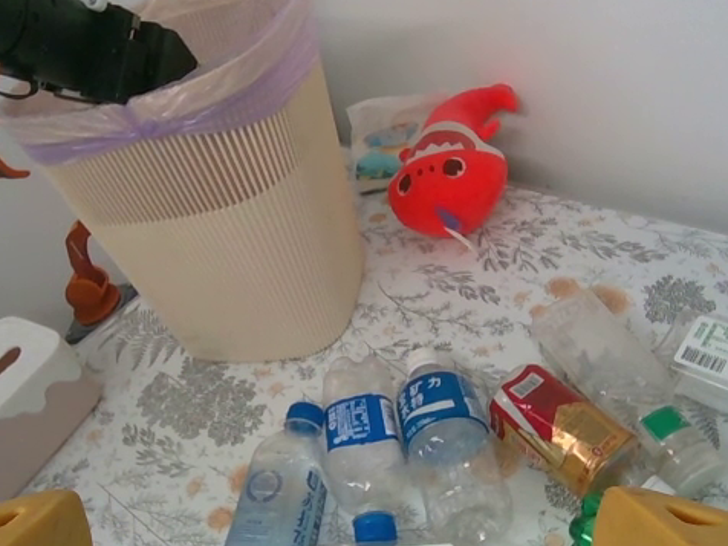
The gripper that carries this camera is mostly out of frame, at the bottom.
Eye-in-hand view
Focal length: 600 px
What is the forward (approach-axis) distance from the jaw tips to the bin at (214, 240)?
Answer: 0.376m
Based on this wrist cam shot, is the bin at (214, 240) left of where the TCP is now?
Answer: yes
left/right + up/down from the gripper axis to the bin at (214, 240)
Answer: 0.097m left, then 0.096m down
